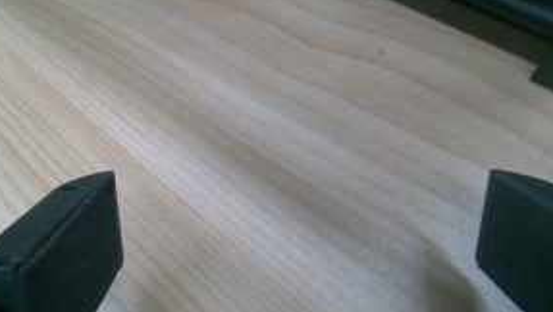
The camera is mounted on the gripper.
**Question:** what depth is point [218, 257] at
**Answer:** 108 millimetres

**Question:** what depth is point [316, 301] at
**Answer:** 102 millimetres

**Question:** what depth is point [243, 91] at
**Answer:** 136 millimetres

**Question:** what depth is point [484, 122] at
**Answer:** 128 millimetres

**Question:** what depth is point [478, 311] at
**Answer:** 100 millimetres

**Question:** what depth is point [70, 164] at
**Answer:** 122 millimetres

